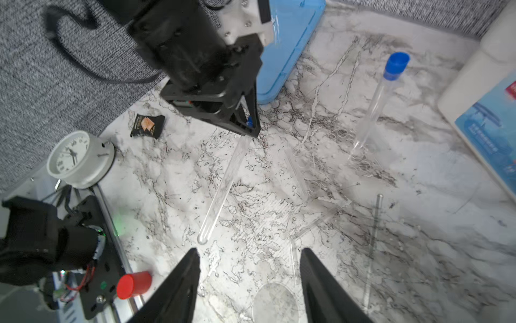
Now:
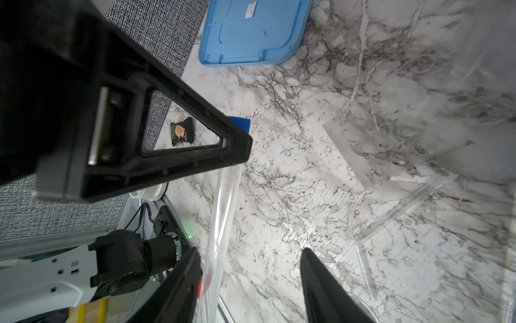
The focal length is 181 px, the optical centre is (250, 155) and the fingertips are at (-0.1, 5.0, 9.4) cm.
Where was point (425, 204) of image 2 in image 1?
[334, 216]
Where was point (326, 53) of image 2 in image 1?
[290, 110]
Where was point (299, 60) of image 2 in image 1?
[272, 107]
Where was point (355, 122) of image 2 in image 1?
[302, 157]
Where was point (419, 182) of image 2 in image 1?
[333, 202]
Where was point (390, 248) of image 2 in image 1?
[312, 246]
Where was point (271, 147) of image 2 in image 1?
[238, 161]
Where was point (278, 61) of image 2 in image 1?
[257, 102]
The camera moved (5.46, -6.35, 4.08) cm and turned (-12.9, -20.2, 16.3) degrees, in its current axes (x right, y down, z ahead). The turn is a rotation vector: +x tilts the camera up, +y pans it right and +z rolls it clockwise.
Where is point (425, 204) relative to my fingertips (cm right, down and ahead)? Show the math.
Same point in image 1: (334, 216)
Lens distortion: small
Without the rotation = (334, 216) rotated by (12.9, 20.2, -16.3) degrees = (438, 142)
Parallax in y = 142 − 204 = -62 px
Pixels from centre = 142 − 155 = -13 px
Depth = (focal length × move down − pixels from centre × move ahead) ÷ parallax = (181 × (-6.35) − (-13) × 4.08) ÷ (-62) = (-1149.35 − (-53.04)) ÷ (-62) = -1096.31 ÷ (-62) = 17.7 cm
Right of the camera ≈ 17.2 cm
Down from the camera ≈ 4.5 cm
Offset = (right, down, depth) − fingertips = (17.2, 4.5, 17.7) − (-0.1, 5.0, 9.4) = (17.3, -0.5, 8.3) cm
Between the fingers? no
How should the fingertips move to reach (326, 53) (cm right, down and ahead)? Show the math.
Same point in image 1: (290, 110)
Lens distortion: small, but non-square pixels can throw off triangulation
Estimated depth ≈ 24.4 cm
Right of the camera ≈ 10.3 cm
Down from the camera ≈ -12.8 cm
Offset = (right, down, depth) − fingertips = (10.3, -12.8, 24.4) − (-0.1, 5.0, 9.4) = (10.4, -17.8, 15.0) cm
Between the fingers? no
